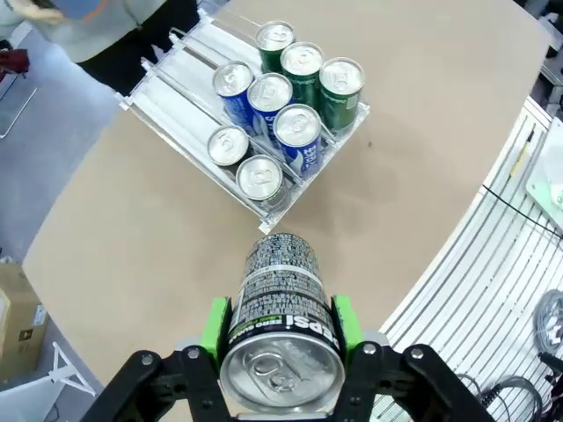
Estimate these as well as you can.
Query: Is it the dark can at (281,308) or the surface at (309,99) that's farther from the camera?
Result: surface at (309,99)
Query: Estimate the camera's range to the surface at (21,125). (in meters) Leave out the unit.
Result: 1.669
Query: how far is it the surface at (309,99) to the surface at (349,294)
(in meters) Leave out the unit.
Result: 0.279
Query: Find the depth of the surface at (136,69). (in meters) Leave out the unit.
Result: 0.692
Query: At what distance from the camera does the surface at (349,294) appear, in meters? Leave out the unit.
Result: 0.444
